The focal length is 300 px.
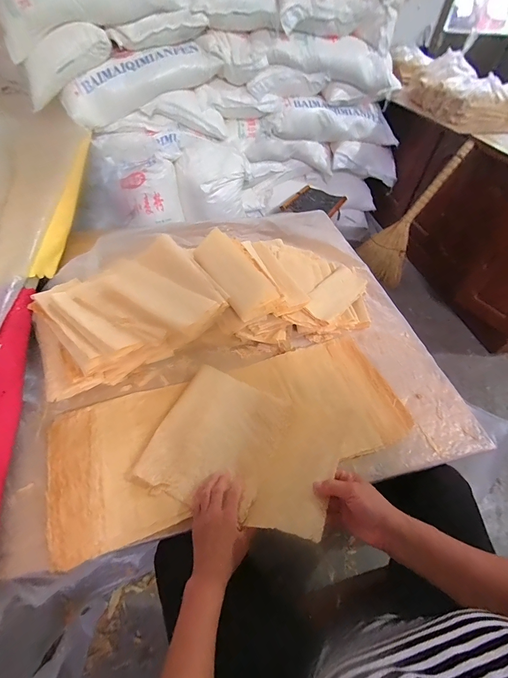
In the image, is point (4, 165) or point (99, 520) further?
point (4, 165)

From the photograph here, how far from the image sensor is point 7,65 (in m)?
1.555

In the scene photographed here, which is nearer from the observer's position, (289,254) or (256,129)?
(289,254)

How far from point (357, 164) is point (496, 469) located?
5.583 ft

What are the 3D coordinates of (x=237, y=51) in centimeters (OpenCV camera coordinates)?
(-7.5, -133.1, 140.2)

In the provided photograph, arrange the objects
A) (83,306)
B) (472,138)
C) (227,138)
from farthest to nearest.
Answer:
(227,138)
(472,138)
(83,306)

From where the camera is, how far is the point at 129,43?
1.278 m

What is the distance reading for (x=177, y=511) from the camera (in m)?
0.540

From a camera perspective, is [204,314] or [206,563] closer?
[206,563]

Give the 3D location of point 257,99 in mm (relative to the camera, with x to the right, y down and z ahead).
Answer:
(18, -1237, 1560)

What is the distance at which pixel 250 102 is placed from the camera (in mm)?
1555

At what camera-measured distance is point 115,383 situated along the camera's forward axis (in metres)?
0.670

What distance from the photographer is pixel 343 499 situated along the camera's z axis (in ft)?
1.453

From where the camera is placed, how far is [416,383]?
0.753 meters

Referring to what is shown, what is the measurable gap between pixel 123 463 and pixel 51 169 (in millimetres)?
1716

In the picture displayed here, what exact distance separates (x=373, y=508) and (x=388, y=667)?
0.192m

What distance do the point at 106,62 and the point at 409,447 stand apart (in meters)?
1.843

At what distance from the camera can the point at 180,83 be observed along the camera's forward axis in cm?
143.1

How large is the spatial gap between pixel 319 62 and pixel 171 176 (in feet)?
3.046

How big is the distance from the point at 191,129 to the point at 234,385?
4.826ft

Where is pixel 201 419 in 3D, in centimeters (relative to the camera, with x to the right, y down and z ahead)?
(-10.9, 16.8, 62.7)

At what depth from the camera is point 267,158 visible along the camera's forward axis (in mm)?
1780

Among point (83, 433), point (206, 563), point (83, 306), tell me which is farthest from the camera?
point (83, 306)
